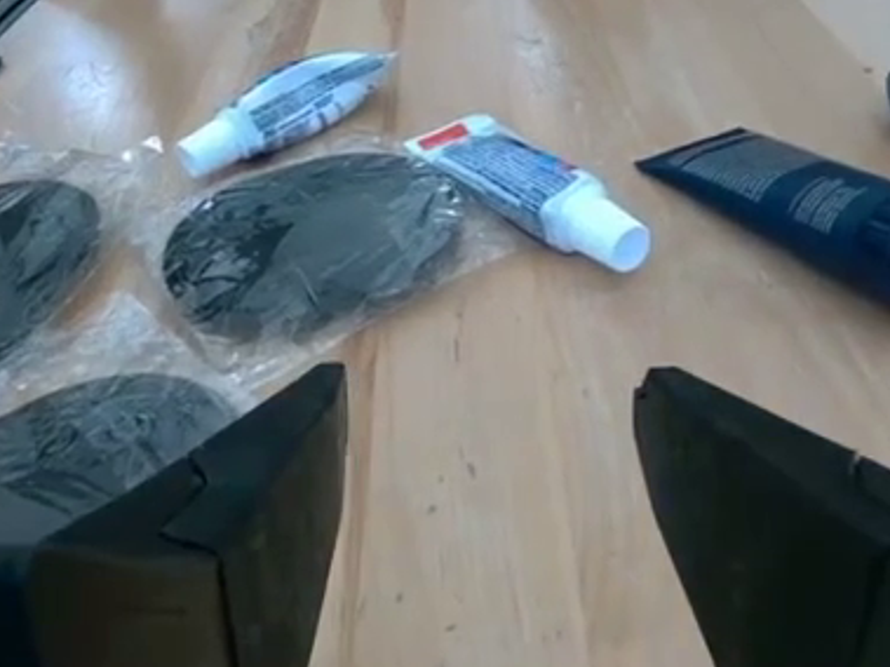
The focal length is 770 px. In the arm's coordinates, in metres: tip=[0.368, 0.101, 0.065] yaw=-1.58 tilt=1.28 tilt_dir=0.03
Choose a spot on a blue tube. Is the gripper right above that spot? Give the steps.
Blue tube: at (823, 212)
Spot straight below the gripper: (516, 640)
Error right in the image ≈ 0.095 m
Error up in the image ≈ 0.099 m
Image right, in the arm's axes = (cos(yaw), sin(yaw)) = (cos(-1.58), sin(-1.58)) = (-0.009, -1.000)
Image up, in the arm's axes = (-sin(yaw), cos(yaw)) = (1.000, -0.009)
Move = error right × image right + error up × image up = 0.095 × (-0.009, -1.000) + 0.099 × (1.000, -0.009) = (0.098, -0.096) m
Goal = tip + move = (0.368, 0.101) + (0.098, -0.096) = (0.466, 0.005) m
Length of the move = √(0.098² + (-0.096)²) = 0.137 m
Lined up (within 0.02 m)? 0.137 ≥ 0.02, so no
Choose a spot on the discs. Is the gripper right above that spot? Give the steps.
Discs: at (308, 238)
Spot straight below the gripper: (516, 640)
Error right in the image ≈ -0.053 m
Error up in the image ≈ 0.124 m
Image right, in the arm's axes = (cos(yaw), sin(yaw)) = (cos(-1.58), sin(-1.58)) = (-0.009, -1.000)
Image up, in the arm's axes = (-sin(yaw), cos(yaw)) = (1.000, -0.009)
Move = error right × image right + error up × image up = -0.053 × (-0.009, -1.000) + 0.124 × (1.000, -0.009) = (0.124, 0.052) m
Goal = tip + move = (0.368, 0.101) + (0.124, 0.052) = (0.492, 0.153) m
Length of the move = √(0.124² + 0.052²) = 0.134 m
Lined up (within 0.02 m)? 0.134 ≥ 0.02, so no
